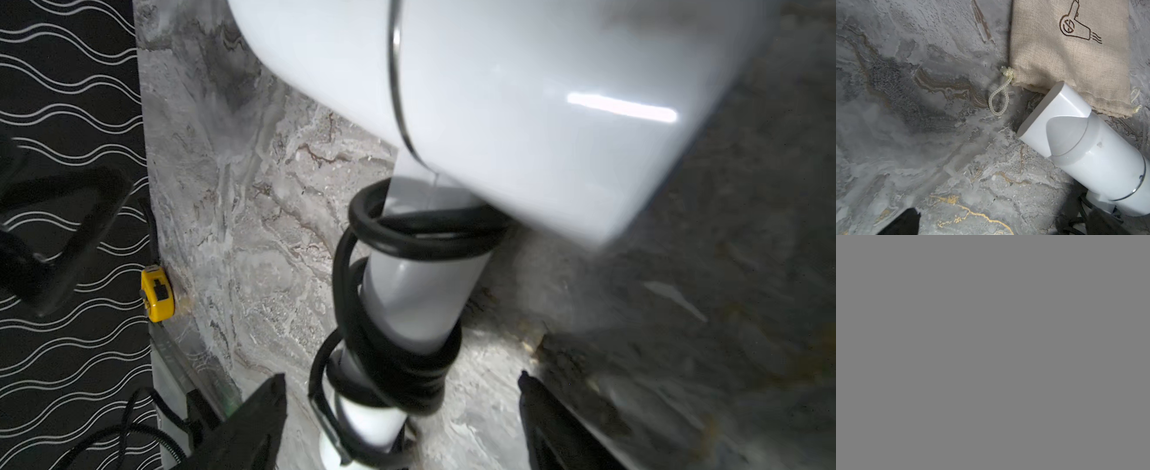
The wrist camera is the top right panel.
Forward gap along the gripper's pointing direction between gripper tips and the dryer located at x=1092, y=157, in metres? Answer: Approximately 0.068 m.
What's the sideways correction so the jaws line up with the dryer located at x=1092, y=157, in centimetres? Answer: Maybe 8.0 cm to the right.
